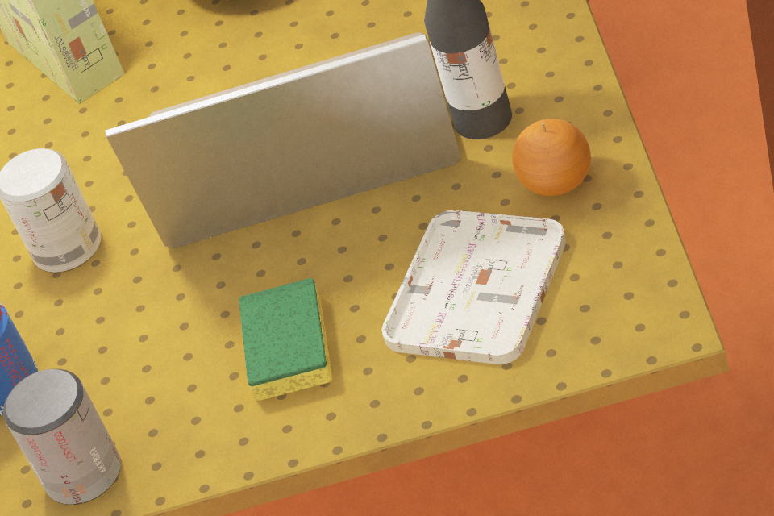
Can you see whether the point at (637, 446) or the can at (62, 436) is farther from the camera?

point at (637, 446)

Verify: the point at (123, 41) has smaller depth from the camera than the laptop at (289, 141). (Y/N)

N

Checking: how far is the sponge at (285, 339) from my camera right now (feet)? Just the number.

6.1

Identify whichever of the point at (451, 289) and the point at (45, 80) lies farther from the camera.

point at (45, 80)

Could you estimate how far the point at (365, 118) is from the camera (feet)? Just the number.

6.3

